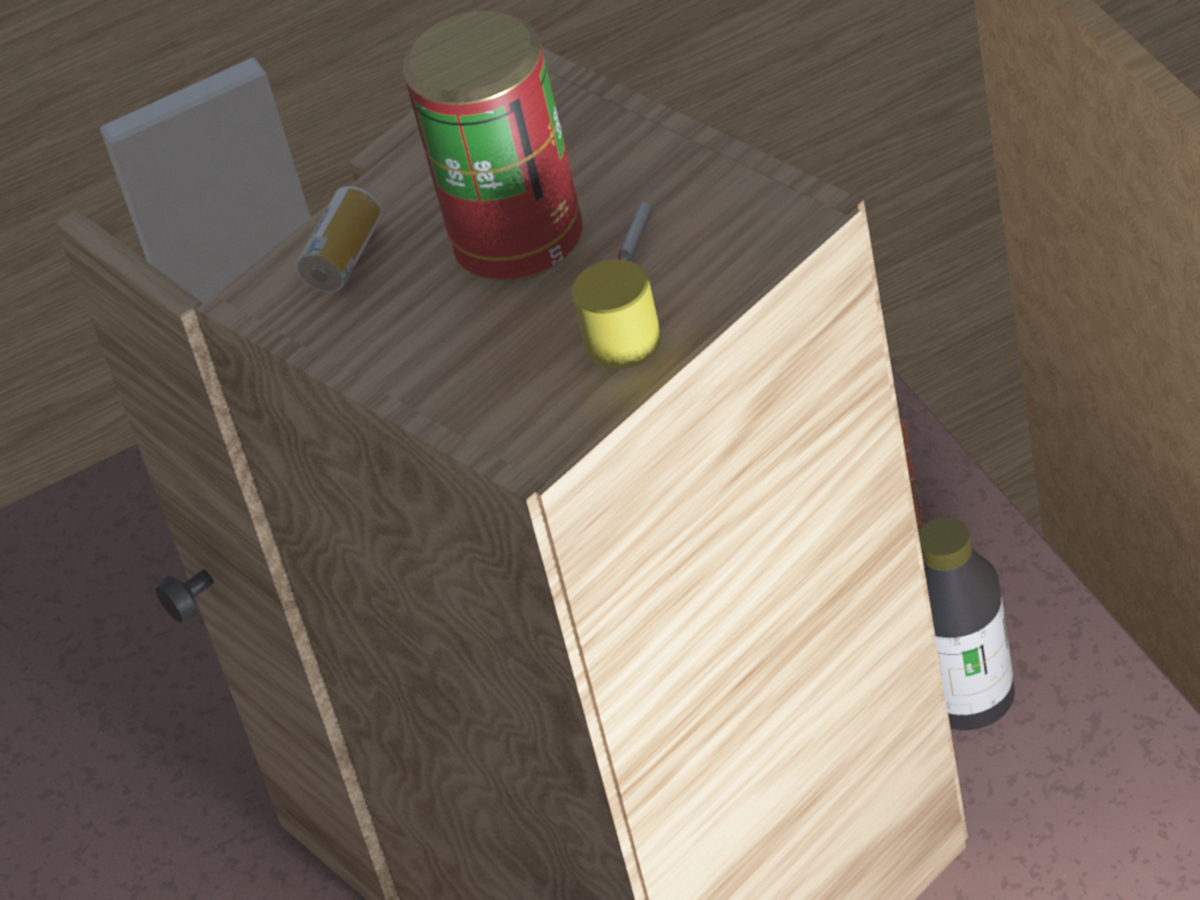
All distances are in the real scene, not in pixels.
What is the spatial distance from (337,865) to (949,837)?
14.40 inches

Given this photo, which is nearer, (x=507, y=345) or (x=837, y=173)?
(x=507, y=345)

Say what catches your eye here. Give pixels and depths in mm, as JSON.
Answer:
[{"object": "battery", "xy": [339, 239], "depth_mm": 1787}, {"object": "bottle", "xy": [967, 626], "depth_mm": 2120}]

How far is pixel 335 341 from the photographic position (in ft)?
5.813

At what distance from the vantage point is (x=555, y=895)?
1.963 meters

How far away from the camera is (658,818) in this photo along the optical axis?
186.3cm

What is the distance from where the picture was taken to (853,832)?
2019 mm

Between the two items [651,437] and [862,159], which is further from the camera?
[862,159]

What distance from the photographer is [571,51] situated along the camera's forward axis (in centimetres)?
417.3

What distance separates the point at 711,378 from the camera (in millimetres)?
1737

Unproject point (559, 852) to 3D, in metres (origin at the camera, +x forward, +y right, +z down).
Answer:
(1.919, -0.021, 0.212)

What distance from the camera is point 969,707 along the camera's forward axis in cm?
217.0

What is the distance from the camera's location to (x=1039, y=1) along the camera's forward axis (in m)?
2.505

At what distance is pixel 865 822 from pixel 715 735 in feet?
0.613

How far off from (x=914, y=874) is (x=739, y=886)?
0.176 m

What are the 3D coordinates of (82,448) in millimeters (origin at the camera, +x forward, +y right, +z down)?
(3852, -546, -2)

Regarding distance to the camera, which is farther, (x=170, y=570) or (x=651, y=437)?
(x=170, y=570)

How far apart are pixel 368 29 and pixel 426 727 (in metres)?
2.418
